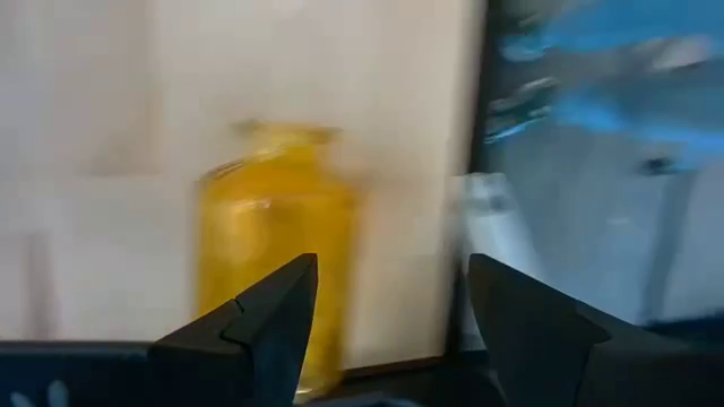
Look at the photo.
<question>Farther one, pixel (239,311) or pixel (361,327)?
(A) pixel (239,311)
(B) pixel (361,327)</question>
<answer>(B)</answer>
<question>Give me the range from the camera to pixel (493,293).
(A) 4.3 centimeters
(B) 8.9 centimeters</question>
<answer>(B)</answer>
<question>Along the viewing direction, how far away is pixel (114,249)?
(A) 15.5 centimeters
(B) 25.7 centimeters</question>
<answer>(A)</answer>
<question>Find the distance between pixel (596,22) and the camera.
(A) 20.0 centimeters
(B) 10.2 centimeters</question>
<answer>(A)</answer>
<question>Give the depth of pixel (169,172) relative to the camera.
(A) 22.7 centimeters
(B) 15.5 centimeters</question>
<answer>(B)</answer>
